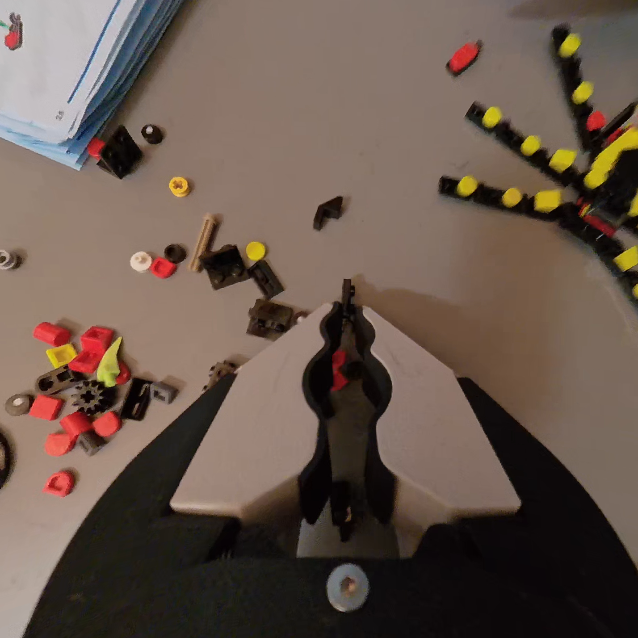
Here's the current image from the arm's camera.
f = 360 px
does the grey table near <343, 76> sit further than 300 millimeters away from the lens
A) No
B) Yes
A
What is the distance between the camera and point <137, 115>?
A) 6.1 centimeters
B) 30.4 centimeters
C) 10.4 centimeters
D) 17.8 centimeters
D
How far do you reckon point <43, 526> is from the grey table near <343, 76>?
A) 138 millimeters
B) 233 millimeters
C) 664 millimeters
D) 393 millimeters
B
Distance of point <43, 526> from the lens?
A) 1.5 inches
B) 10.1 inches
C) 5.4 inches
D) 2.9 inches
C
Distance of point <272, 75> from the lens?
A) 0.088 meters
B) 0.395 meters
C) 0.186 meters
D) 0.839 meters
C
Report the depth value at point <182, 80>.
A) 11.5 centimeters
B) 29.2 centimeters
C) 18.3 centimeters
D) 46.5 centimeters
C
